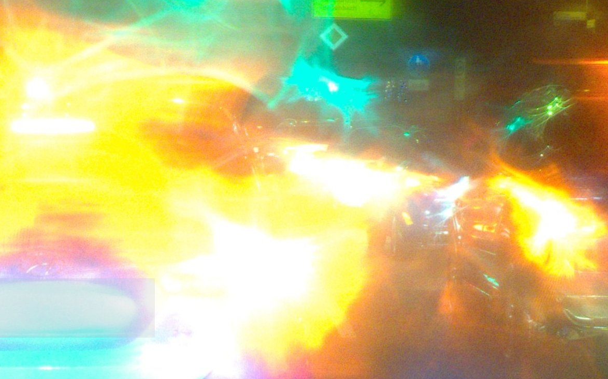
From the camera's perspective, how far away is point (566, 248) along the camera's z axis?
9943 mm

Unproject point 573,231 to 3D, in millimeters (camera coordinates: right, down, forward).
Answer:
(1522, 236, 10136)

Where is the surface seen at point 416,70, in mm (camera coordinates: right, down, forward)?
(3157, -3331, 49978)

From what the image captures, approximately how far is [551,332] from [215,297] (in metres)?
4.59

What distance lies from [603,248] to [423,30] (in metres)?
36.4

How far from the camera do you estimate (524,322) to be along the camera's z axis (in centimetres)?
1079

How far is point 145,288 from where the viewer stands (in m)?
5.61

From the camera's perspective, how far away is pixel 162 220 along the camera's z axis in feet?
18.4

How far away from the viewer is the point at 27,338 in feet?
18.3

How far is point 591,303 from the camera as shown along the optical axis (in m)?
9.91

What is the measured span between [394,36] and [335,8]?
6.10ft

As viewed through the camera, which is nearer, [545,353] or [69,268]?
[69,268]

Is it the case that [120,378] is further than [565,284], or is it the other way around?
[565,284]

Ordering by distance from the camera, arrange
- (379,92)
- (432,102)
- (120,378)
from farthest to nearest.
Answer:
(379,92)
(432,102)
(120,378)

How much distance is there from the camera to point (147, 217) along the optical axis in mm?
5624

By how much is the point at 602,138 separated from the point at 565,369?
4.21 ft

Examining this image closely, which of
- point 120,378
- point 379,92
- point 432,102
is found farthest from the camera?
point 379,92

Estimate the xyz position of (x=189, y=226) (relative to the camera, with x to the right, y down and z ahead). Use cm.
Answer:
(-37, 12, 566)

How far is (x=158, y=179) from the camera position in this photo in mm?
5627

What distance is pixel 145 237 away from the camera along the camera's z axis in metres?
5.61

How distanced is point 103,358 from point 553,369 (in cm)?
484

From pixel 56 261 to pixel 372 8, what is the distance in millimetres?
44576
